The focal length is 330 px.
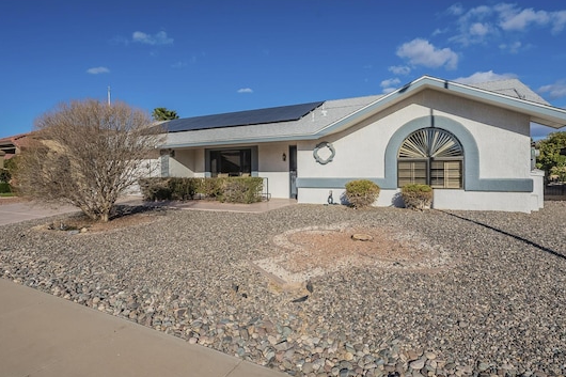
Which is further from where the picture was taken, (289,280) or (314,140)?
(314,140)

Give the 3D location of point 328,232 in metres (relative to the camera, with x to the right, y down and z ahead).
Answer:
(1.20, 1.16, 8.75)

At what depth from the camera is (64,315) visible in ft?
13.8

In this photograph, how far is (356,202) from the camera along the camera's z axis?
497 inches

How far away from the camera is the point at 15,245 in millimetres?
8150

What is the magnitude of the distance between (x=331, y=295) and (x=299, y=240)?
3258mm

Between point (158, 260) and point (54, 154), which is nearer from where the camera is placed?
point (158, 260)

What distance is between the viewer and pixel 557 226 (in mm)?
8863

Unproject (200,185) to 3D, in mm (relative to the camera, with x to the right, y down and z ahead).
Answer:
(-4049, -158, 16199)

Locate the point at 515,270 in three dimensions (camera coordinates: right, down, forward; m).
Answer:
(3.86, 1.37, 5.49)

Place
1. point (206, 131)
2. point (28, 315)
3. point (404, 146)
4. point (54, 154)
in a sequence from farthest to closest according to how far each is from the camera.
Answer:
point (206, 131), point (404, 146), point (54, 154), point (28, 315)

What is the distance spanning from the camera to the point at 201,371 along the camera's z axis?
3.03m

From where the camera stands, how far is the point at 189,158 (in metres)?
19.7

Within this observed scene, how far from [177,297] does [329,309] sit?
2.11 metres

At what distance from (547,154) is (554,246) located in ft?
98.5

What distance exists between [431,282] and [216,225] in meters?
6.46

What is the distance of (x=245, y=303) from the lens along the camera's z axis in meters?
4.44

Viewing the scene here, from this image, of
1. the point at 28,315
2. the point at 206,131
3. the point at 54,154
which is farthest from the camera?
the point at 206,131

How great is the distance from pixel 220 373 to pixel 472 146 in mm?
11813

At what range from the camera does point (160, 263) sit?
20.8 ft

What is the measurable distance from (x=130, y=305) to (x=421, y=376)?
3611 mm

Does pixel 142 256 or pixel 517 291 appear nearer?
pixel 517 291

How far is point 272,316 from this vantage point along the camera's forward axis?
13.4 feet
